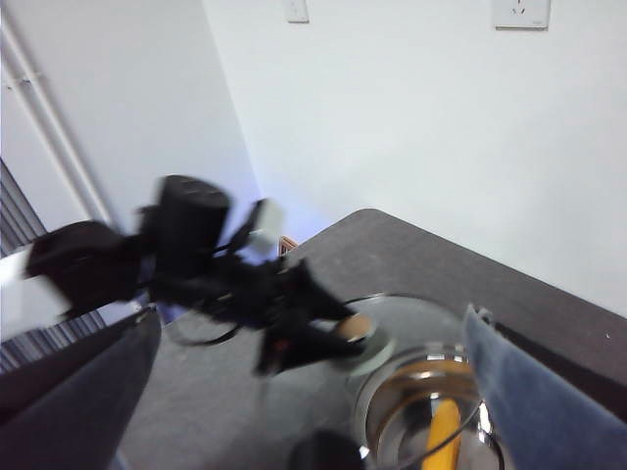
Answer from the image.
From the lens, the yellow corn at 443,431 is about 56.0 cm away.
The depth of the pot at 411,401 is 60.9 cm.
Measured from the camera, the farther of the spot at 179,243 and the spot at 392,93 is the spot at 392,93.
Along the viewing axis, the spot at 209,254 lies beyond the spot at 490,324 by 24.7 cm.
